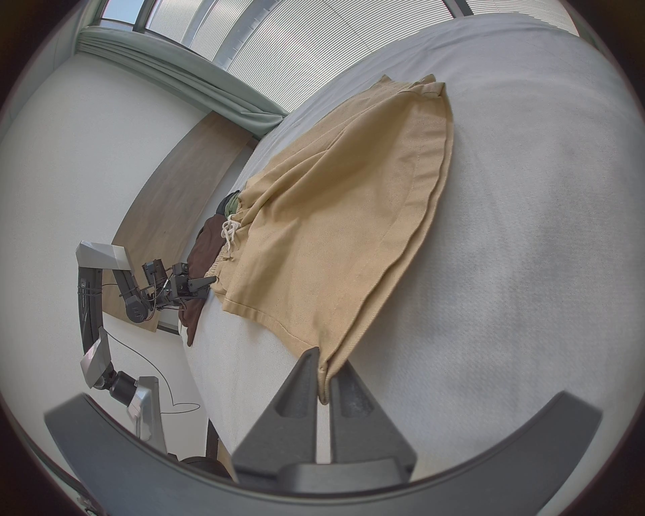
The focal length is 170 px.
How far would I have to move to get from the surface at x=208, y=316 to the surface at x=449, y=319 in a straight line?
=> The segment joining the surface at x=208, y=316 and the surface at x=449, y=319 has a length of 44cm.
closer one? the surface at x=405, y=189 / the surface at x=449, y=319
=> Looking at the surface at x=405, y=189 and the surface at x=449, y=319, what sits nearer the lens is the surface at x=449, y=319.
Camera-to-surface at x=305, y=275 range?
=> From where the picture was taken, the surface at x=305, y=275 is about 15cm away.
